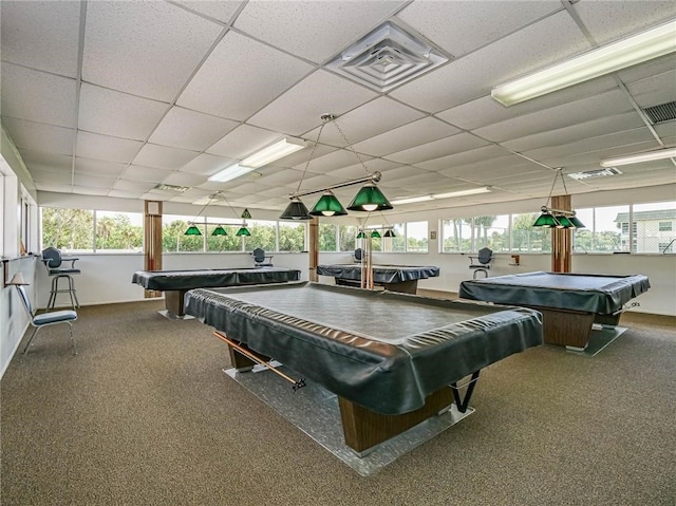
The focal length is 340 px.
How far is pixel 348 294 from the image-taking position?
3.75m

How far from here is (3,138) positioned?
3.63 m

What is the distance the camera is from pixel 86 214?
782cm

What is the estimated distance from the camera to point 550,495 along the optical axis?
178 centimetres

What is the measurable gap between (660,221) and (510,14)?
7.32 metres

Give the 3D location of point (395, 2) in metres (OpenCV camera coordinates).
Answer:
(0.30, -1.32, 1.77)

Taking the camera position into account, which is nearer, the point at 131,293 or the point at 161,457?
the point at 161,457

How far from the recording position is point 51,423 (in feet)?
8.16

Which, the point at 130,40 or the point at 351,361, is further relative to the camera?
the point at 130,40

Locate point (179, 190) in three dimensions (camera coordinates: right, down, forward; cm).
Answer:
(-345, -135, 727)

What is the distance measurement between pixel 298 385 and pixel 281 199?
6.67m

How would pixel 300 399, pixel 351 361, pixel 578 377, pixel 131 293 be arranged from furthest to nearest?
pixel 131 293 > pixel 578 377 > pixel 300 399 > pixel 351 361

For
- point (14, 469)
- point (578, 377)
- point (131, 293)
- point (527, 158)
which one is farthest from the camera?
point (131, 293)

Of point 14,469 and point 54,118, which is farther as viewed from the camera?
point 54,118

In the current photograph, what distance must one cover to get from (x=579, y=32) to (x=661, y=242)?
22.6ft

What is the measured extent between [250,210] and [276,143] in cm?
651

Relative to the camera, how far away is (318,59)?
7.57 feet

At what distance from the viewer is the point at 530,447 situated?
221cm

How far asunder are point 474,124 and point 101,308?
25.9ft

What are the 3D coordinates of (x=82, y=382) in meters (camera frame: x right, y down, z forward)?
(-2.45, 1.25, 3.22)

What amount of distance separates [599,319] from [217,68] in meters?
6.45

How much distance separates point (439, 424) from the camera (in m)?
2.50

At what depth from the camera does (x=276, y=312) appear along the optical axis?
2.38 meters
